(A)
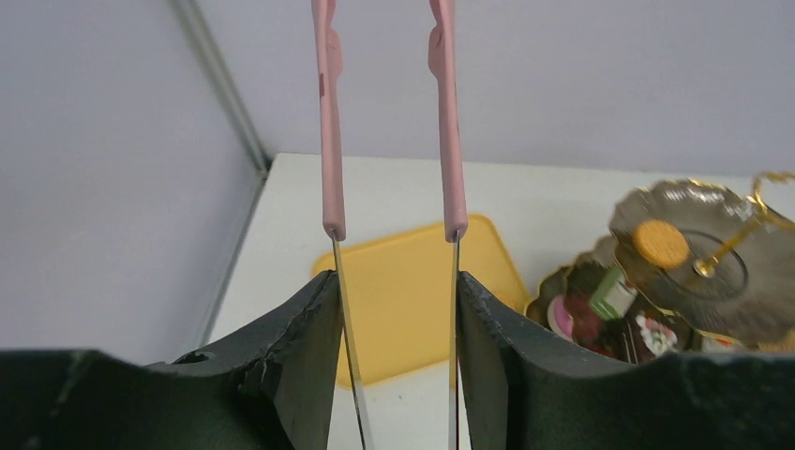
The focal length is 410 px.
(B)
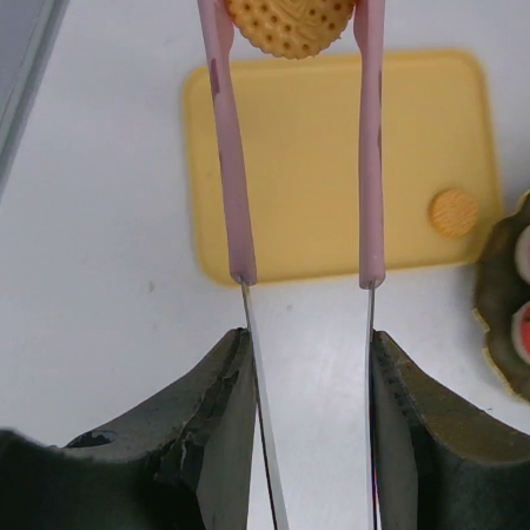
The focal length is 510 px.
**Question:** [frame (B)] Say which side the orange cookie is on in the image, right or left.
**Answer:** right

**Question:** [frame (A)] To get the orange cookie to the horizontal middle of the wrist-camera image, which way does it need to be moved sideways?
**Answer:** left

